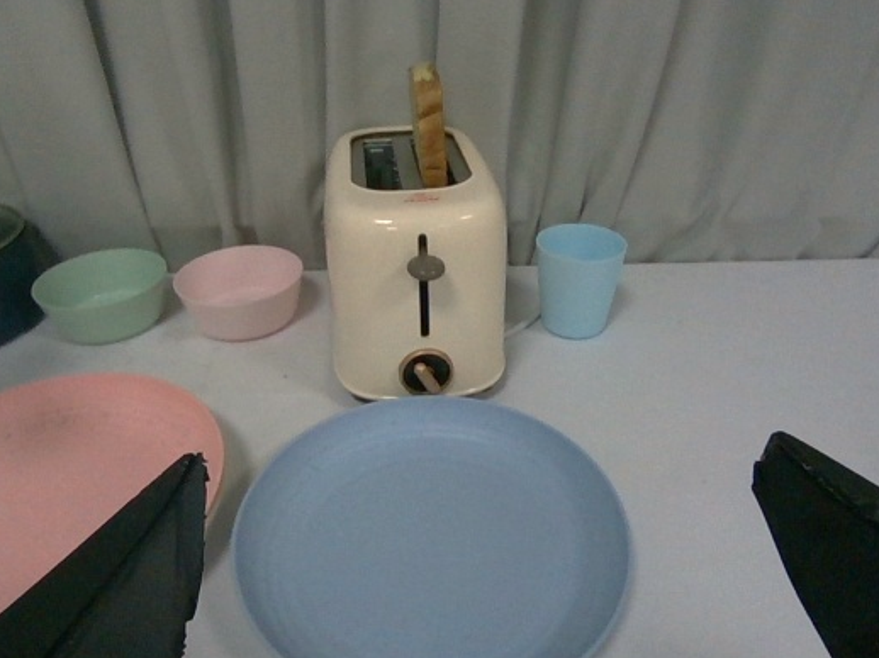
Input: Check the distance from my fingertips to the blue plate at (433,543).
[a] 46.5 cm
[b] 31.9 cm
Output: [b]
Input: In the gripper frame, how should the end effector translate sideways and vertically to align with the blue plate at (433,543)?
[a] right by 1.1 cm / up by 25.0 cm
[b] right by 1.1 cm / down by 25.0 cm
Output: [b]
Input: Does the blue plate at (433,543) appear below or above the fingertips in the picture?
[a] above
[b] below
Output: [b]
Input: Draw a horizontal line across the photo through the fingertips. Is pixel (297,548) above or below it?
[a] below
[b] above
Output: [a]
